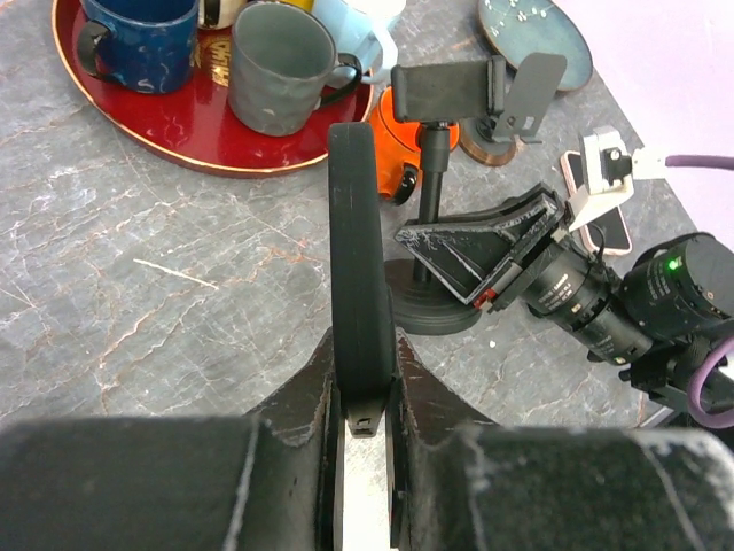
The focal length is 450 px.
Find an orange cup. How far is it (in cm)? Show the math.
Location: (396, 138)
Edges: (390, 87), (404, 200)
Size in the image = sqrt((404 - 390)^2 + (200 - 87)^2) = 114 px
Physical size: about 11.0 cm
Distance = focal length * physical size / size in the image = 450 * 11.0 / 114 = 43.4 cm
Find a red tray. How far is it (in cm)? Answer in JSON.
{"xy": [189, 126], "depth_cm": 41.9}
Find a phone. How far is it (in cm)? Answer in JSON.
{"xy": [617, 243], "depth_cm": 58.5}
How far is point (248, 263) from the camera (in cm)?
39.8
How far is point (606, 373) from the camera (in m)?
0.508
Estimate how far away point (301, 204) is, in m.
0.439
